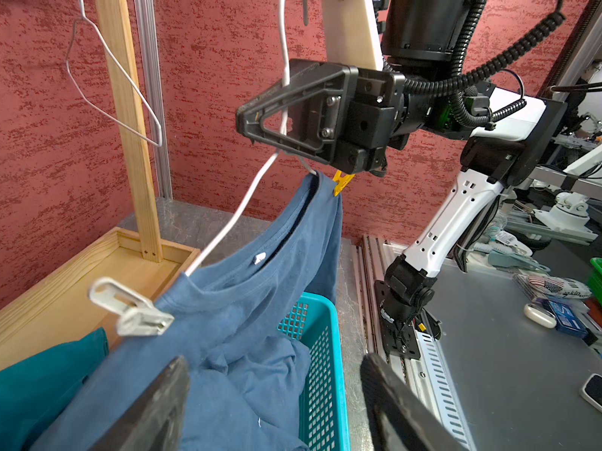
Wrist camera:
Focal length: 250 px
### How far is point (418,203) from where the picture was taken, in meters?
Estimated at 0.825m.

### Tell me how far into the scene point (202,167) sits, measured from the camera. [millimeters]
I'd estimate 845mm.

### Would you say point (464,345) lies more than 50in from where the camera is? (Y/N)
N

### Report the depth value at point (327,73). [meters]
It's 0.178m away.

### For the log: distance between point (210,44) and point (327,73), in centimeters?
Roughly 66.6cm in a straight line.

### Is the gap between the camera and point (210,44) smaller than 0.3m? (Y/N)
N

